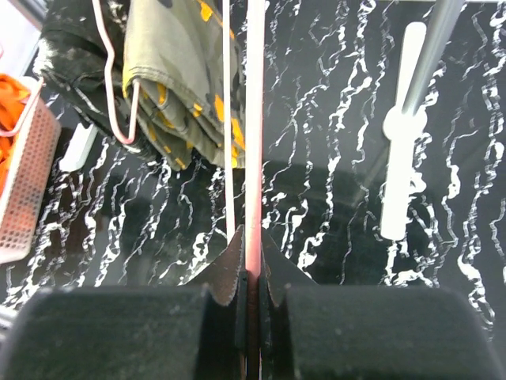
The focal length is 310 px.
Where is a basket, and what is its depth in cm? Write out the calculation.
Location: (39, 128)
Edge pixels: (14, 259), (41, 99)
Apparent size = √((41 − 14)² + (259 − 99)²) = 162 px
Real size ≈ 28.7 cm
Depth = focal length × real size / apparent size = 310 × 28.7 / 162 = 54.9 cm
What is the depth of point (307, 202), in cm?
49.0
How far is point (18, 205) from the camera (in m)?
0.518
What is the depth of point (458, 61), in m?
0.511
